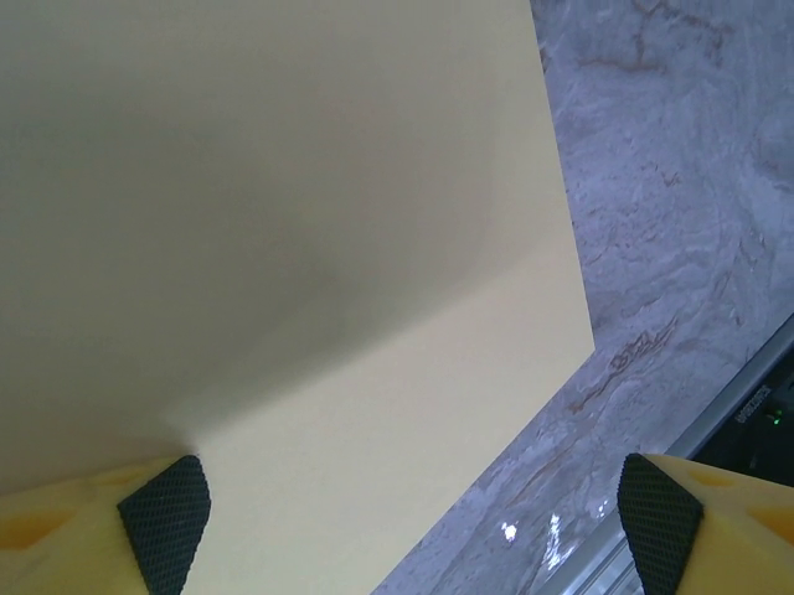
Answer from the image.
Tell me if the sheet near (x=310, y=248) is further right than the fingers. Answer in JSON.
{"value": false}
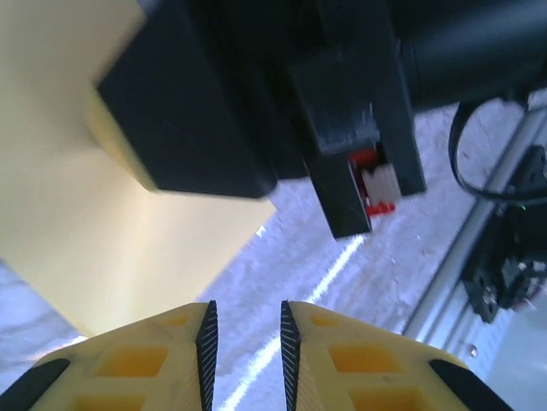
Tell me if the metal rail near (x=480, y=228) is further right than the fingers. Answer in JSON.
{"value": true}
